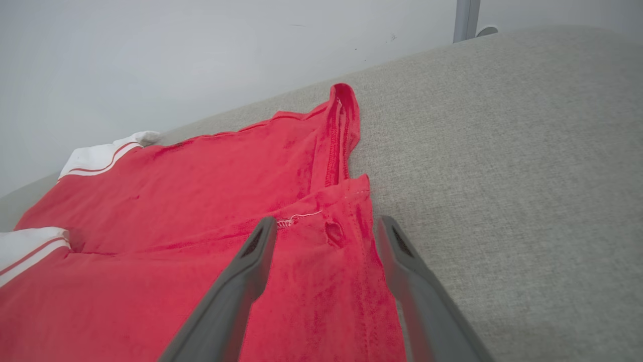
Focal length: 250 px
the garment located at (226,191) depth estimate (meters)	0.22
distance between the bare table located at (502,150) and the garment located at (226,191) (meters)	0.22
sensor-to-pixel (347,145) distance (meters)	0.21
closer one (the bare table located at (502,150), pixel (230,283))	pixel (230,283)
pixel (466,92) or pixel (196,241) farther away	pixel (466,92)
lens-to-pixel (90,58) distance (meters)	0.42
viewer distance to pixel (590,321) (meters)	0.11
